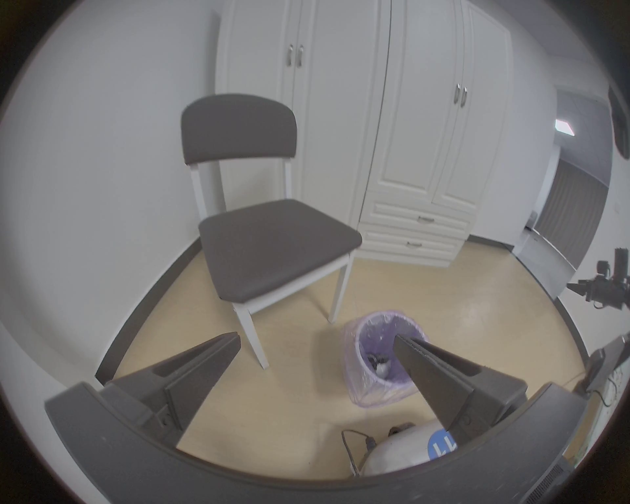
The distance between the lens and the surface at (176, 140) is 61.9 cm.
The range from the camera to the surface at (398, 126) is 62.7 cm.
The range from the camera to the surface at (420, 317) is 74.7 cm.
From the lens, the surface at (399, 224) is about 92.6 cm away.
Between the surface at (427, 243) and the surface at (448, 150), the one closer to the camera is the surface at (448, 150).
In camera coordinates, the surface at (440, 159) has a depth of 68.4 cm.
